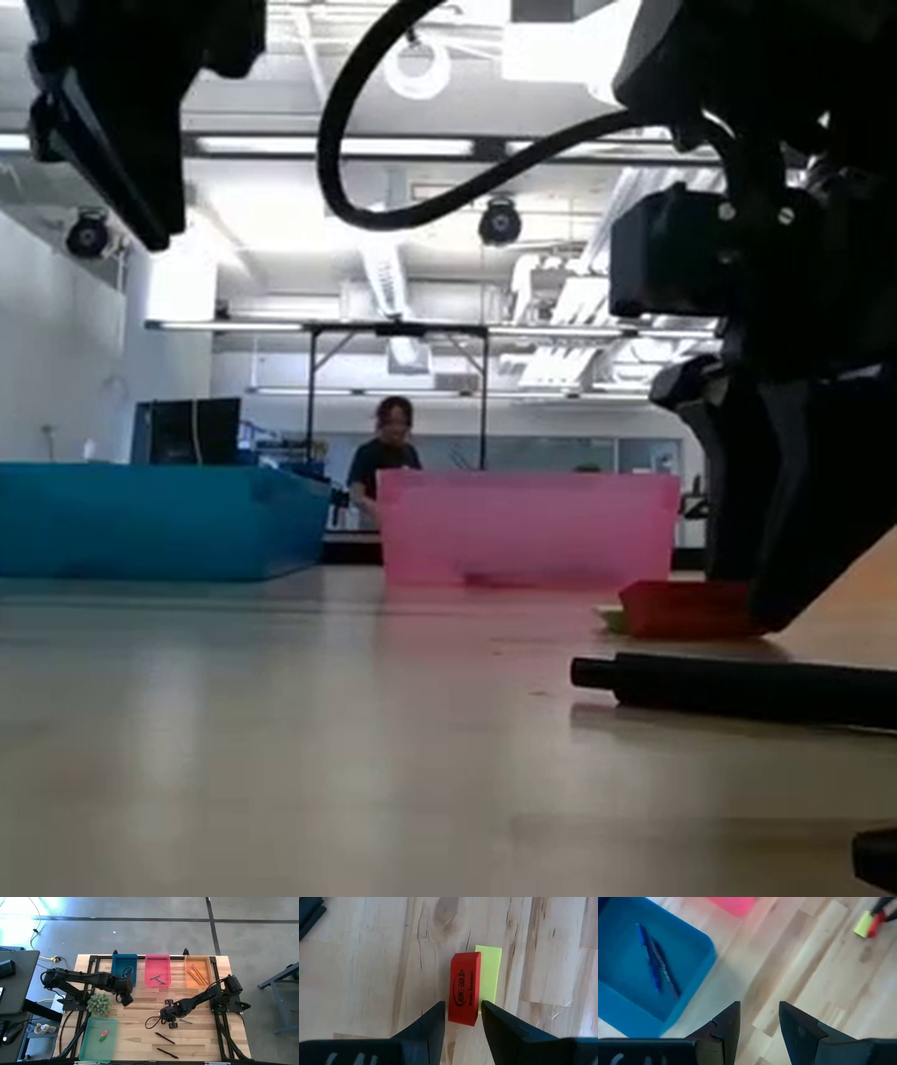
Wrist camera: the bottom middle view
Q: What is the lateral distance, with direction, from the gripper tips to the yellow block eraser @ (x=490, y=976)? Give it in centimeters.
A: 1.7cm right
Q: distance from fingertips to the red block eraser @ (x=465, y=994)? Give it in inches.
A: roughly 0.6in
